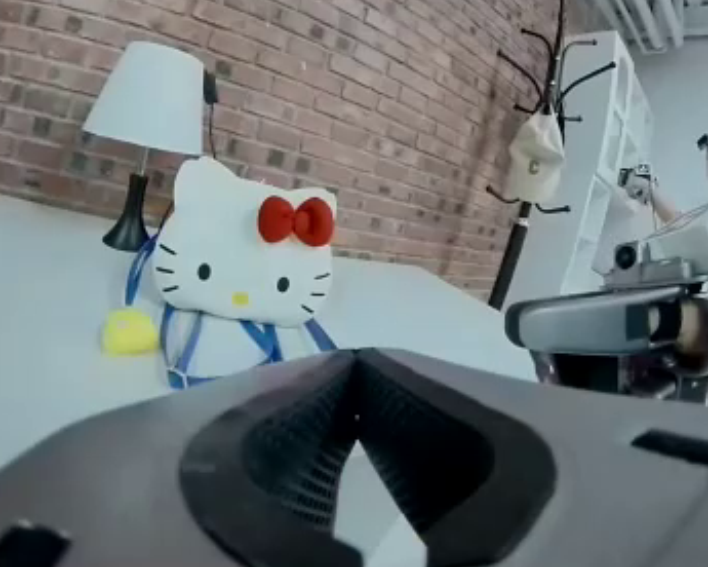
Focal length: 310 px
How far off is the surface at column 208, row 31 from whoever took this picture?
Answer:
511 mm
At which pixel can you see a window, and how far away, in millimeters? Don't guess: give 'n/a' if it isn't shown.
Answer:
n/a
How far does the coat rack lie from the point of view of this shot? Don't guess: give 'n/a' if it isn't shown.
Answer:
945 mm
